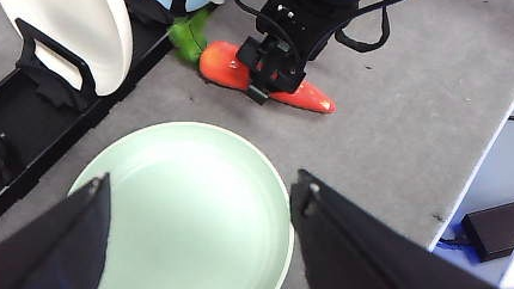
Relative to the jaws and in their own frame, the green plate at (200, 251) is 2 mm left, 225 mm down and 265 mm forward.
